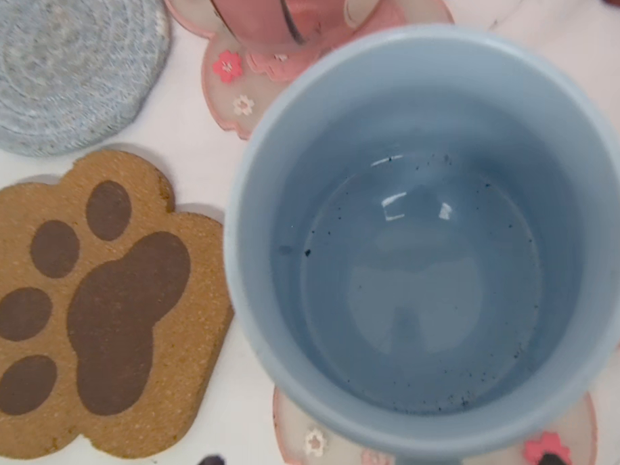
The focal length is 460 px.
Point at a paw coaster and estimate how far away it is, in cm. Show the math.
Position in the image: (80, 308)
Edge pixels: (80, 159), (82, 434)
Apparent span = √((82 − 80)² + (434 − 159)²) = 275 px
Actual span ≈ 10.6 cm
Depth = focal length × actual span / apparent span = 460 × 10.6 / 275 = 17.7 cm
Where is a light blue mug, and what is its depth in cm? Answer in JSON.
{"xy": [419, 273], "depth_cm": 18.1}
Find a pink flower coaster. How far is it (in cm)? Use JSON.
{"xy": [341, 464], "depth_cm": 16.8}
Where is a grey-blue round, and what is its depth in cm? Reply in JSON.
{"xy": [60, 48], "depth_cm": 21.5}
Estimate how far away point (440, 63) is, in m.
0.12
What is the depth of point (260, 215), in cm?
10.9
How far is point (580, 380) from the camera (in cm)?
8.9
